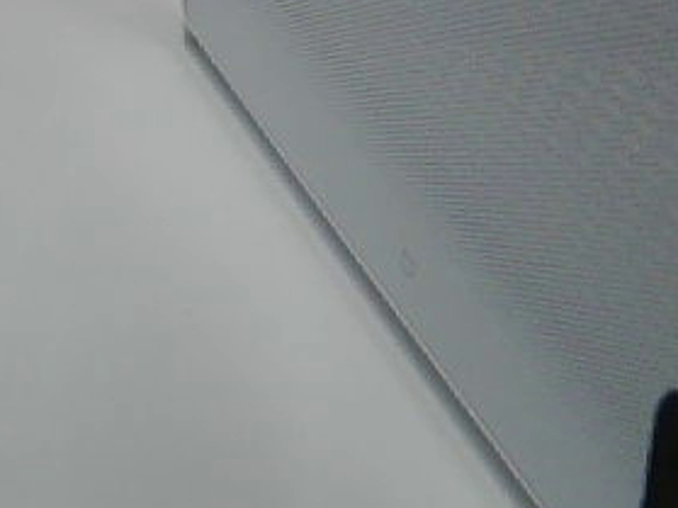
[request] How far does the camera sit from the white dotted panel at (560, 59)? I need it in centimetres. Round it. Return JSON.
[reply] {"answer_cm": 33}
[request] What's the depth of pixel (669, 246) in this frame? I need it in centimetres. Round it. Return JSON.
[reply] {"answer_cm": 32}
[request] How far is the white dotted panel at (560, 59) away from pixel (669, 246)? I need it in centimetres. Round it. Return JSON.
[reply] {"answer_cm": 6}
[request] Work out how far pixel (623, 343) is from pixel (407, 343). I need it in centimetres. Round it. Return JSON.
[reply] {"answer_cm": 11}
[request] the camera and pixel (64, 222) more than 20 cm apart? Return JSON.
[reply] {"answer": true}
